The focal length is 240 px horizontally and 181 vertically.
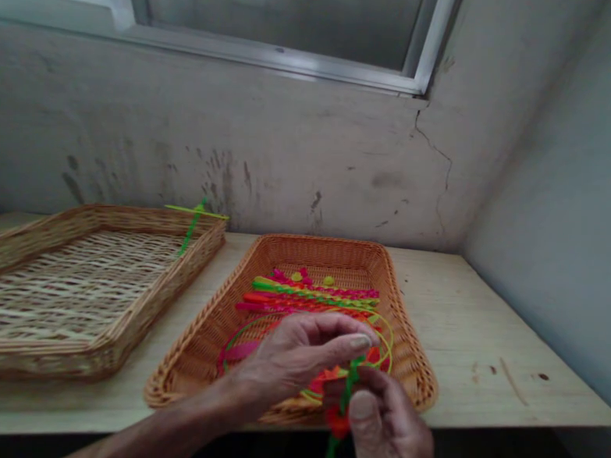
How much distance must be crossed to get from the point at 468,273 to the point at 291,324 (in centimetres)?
62.1

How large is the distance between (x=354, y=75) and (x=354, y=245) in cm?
54.0

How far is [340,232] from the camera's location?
2.490 feet

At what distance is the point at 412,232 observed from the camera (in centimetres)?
74.6

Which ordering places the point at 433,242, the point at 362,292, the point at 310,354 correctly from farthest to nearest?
the point at 433,242 > the point at 362,292 > the point at 310,354

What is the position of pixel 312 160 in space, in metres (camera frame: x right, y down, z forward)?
(0.021, -0.236, 0.619)

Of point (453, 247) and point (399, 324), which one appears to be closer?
point (399, 324)

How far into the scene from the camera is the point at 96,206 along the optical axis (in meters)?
0.66

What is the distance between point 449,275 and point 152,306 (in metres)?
0.64

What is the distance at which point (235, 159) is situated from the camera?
2.089 ft

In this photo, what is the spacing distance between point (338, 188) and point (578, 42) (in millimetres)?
647

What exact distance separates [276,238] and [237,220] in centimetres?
20.7

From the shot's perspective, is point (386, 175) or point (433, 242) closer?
point (386, 175)

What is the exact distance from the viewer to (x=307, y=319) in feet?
0.70

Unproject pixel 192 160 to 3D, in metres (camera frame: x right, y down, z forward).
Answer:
(-0.270, -0.230, 0.652)

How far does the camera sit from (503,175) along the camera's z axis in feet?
1.84

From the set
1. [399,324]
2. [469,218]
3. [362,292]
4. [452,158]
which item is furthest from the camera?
[469,218]

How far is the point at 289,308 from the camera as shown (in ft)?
1.45

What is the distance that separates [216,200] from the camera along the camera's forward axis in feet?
2.35

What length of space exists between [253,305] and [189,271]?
17.1 centimetres

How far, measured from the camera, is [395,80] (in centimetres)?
53.8

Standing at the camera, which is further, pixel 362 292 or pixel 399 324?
pixel 362 292

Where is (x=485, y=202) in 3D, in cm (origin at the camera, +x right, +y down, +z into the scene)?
(52.1, -10.3, 61.8)
